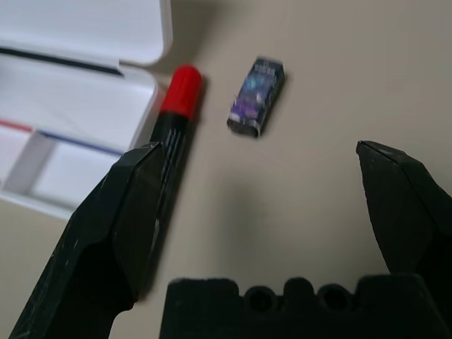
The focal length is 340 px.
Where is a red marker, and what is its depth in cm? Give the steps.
Pixel: (174, 122)
Endpoints: (150, 137), (184, 146)
Size in the image = sqrt((184 - 150)^2 + (146 - 137)^2) = 35 px
Real size: about 1.9 cm
Distance = focal length * real size / size in the image = 340 * 1.9 / 35 = 18.5 cm
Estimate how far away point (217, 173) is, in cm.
17.9
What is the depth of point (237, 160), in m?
0.181
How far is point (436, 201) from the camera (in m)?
0.083
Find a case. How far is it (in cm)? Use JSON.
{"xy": [67, 4], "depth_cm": 19.8}
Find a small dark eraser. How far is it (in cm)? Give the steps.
Pixel: (265, 79)
Endpoints: (240, 133), (273, 60)
Size in the image = sqrt((273 - 240)^2 + (133 - 60)^2) = 80 px
Real size: about 4.4 cm
Distance = focal length * real size / size in the image = 340 * 4.4 / 80 = 18.7 cm
